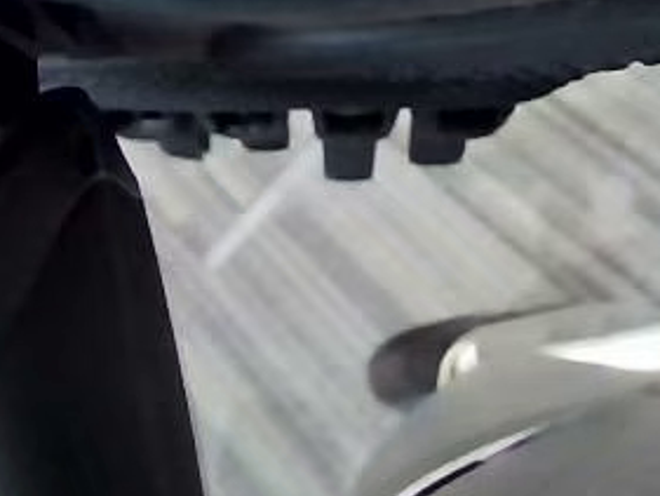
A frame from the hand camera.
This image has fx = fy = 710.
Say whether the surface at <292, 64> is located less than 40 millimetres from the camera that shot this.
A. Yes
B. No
B
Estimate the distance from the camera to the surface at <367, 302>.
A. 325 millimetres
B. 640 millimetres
B
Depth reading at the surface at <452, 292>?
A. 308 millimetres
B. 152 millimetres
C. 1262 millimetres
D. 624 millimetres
D
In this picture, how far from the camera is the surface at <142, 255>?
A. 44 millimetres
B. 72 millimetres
B
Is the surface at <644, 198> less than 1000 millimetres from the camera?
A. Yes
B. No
A
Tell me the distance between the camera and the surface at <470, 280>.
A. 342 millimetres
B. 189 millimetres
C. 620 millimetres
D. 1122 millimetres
C
